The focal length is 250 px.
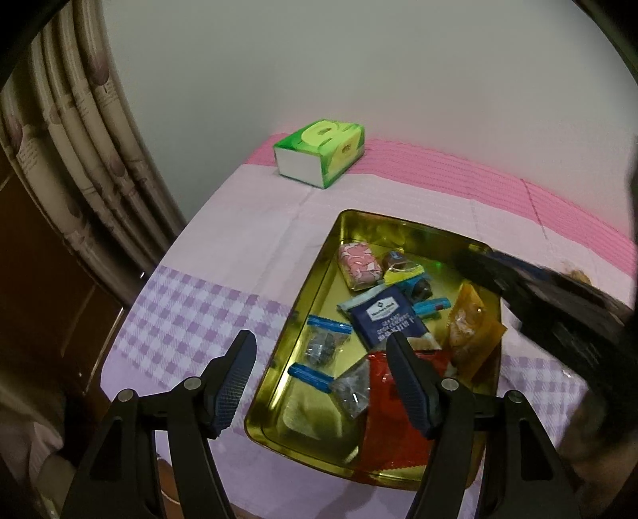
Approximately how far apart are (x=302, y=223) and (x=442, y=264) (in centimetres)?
18.3

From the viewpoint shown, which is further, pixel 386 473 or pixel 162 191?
pixel 162 191

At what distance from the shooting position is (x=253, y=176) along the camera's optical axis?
397 millimetres

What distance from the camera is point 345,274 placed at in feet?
0.822

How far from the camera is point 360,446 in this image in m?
0.165

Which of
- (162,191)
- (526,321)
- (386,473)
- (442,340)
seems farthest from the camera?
(162,191)

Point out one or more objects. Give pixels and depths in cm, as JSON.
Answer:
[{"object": "green tissue box", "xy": [319, 154], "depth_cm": 31.4}, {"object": "gold metal tray", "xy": [297, 315], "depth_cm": 20.3}]

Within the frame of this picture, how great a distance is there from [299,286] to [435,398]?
8.07 inches

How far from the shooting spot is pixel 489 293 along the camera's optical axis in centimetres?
20.2

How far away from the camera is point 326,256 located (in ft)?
0.788

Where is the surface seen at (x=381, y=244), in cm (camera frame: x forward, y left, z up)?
(27.9, -7.1, 3.0)

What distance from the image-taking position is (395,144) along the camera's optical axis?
17.12 inches

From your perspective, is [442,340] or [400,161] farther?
[400,161]

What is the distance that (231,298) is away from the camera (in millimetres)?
258

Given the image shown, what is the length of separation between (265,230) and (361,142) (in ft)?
0.759

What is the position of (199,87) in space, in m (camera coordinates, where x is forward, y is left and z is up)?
(0.423, 0.298, 0.450)

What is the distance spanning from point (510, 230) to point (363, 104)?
0.350 metres

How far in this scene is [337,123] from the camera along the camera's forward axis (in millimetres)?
370
